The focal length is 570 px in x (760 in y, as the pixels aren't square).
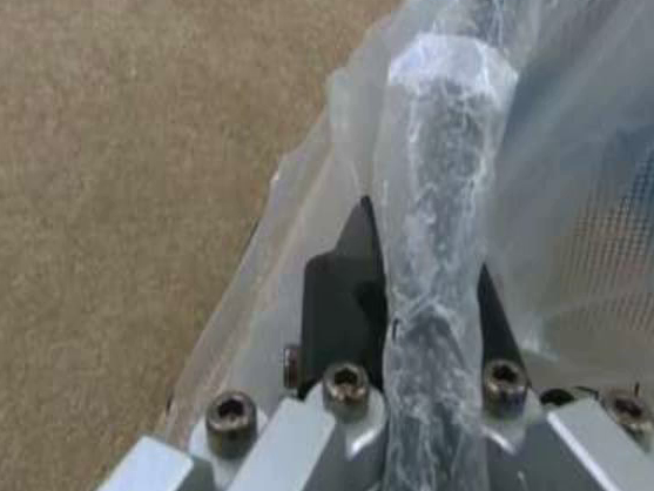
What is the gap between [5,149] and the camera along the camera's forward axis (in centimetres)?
39.9

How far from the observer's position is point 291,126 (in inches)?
18.78

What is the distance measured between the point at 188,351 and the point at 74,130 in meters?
0.15

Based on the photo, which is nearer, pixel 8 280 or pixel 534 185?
pixel 534 185

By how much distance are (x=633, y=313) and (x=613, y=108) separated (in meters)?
0.09

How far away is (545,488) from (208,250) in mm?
348

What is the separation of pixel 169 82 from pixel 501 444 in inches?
16.37

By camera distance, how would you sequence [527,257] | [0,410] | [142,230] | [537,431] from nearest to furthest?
[537,431], [527,257], [0,410], [142,230]

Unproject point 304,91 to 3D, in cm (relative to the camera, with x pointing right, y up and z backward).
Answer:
(-1.8, 10.1, -49.5)

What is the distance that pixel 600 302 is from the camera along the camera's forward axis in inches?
9.59

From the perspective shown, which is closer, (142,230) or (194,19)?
(142,230)

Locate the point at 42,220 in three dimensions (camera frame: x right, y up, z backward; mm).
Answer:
(-193, 13, -387)

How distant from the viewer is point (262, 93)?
1.578 feet

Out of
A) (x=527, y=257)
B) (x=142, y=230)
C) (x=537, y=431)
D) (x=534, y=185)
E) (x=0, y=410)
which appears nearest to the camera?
(x=537, y=431)

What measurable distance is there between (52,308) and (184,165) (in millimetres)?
124

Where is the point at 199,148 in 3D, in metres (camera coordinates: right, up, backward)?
(-0.099, 0.057, -0.444)

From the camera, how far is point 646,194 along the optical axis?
211 mm

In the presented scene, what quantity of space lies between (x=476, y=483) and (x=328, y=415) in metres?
0.03

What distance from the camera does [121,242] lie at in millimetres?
397

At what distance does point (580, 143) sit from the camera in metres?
0.19

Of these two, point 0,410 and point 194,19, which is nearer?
point 0,410

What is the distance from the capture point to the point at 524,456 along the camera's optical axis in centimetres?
9.1

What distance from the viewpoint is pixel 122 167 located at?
1.374 feet
